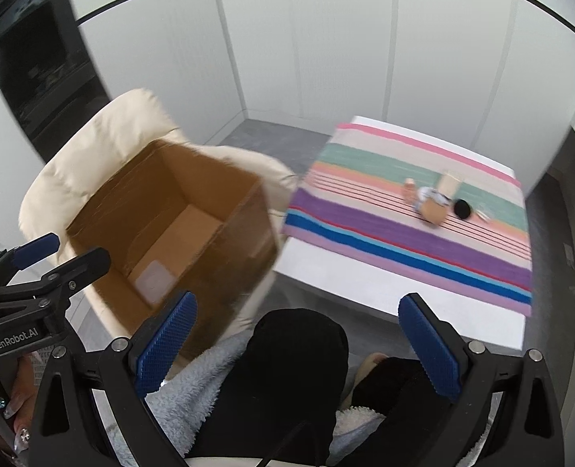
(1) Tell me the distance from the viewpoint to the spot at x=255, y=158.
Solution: 0.508 metres
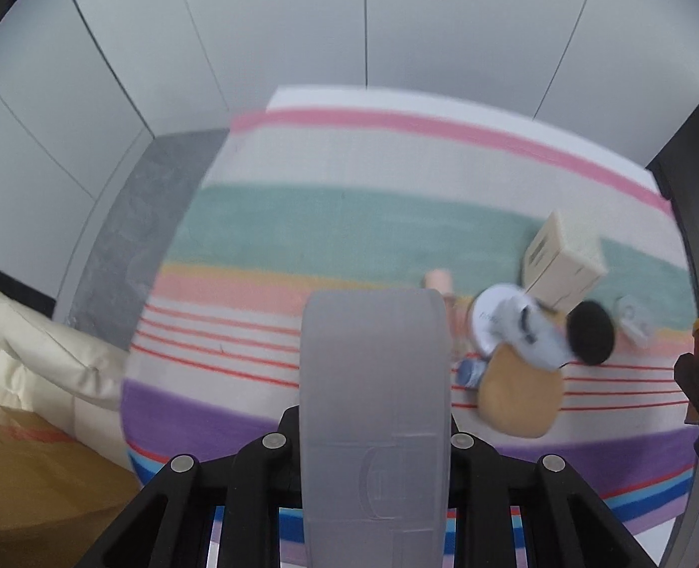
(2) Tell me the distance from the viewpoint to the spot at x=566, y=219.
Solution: 0.177 metres
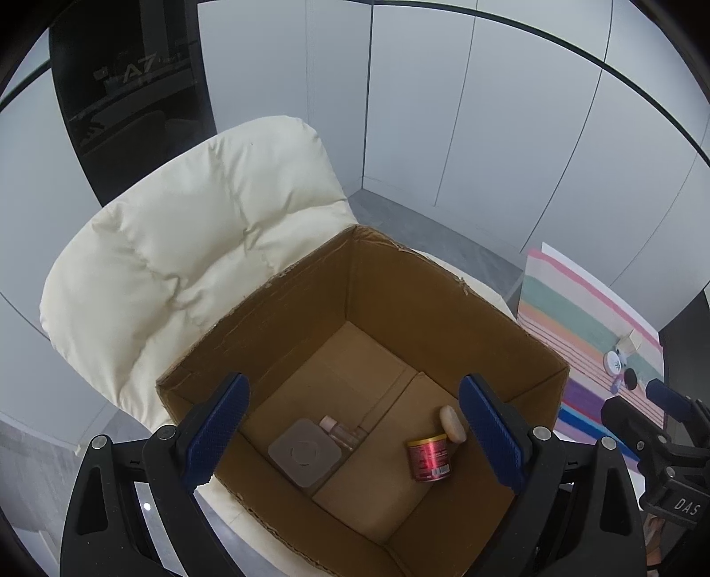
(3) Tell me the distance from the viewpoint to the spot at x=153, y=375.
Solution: 0.268 metres
